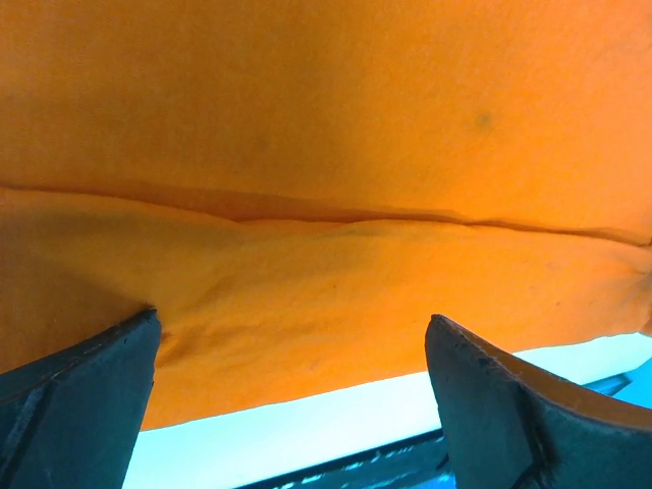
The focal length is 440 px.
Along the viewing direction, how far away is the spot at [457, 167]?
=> Estimated at 16.9cm.
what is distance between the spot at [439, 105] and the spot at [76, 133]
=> Somewhere around 10.8cm.
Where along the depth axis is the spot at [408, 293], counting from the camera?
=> I'd say 20.4cm.
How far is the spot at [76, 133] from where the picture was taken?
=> It's 10.2cm away.
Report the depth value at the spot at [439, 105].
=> Its depth is about 14.6cm.
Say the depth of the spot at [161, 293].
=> Looks like 13.8cm.
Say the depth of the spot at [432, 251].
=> 19.0cm from the camera.
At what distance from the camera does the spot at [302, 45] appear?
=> Its depth is about 11.2cm.
